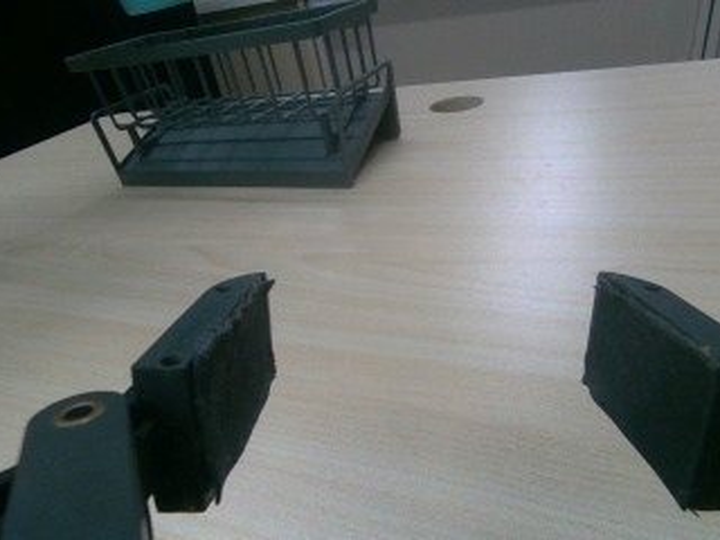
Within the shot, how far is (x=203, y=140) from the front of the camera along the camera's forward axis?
0.43m

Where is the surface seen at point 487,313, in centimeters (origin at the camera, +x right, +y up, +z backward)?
(5.6, -1.9, -21.3)

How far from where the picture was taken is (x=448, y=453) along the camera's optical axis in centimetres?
15.9

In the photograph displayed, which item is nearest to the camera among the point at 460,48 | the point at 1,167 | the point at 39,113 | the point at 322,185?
the point at 322,185

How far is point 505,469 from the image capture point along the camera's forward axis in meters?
0.15

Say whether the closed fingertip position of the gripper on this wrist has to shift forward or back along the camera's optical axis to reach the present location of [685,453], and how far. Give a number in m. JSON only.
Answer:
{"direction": "back", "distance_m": 0.043}

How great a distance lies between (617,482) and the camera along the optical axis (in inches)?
5.50

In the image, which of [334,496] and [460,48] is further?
[460,48]

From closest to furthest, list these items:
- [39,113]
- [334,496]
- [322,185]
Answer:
[334,496] → [322,185] → [39,113]

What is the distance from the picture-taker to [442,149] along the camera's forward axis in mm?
381

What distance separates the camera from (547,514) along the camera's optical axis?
13.7 cm

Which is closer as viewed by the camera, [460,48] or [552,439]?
[552,439]

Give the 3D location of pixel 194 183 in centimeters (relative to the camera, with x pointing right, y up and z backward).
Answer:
(-13.6, 7.2, -41.2)

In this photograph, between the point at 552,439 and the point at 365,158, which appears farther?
the point at 365,158

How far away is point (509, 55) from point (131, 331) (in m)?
1.65

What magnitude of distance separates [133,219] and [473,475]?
322mm

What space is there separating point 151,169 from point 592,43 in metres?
1.51

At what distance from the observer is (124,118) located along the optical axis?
66.1 cm

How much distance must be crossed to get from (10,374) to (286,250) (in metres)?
0.15

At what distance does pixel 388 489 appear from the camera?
0.15 meters

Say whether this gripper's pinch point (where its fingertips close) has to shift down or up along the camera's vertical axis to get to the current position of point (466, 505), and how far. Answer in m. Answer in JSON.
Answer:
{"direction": "down", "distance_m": 0.064}

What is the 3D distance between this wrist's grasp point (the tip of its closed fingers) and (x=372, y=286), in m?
0.13

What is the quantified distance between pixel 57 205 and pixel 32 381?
25.3 centimetres

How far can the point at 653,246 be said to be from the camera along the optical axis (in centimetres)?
22.9

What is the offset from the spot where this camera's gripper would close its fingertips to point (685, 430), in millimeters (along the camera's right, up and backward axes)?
(32, -17, 43)

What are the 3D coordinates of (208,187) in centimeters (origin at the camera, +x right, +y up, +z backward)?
(-12.3, 6.7, -40.4)

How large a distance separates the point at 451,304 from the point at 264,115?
0.27 m
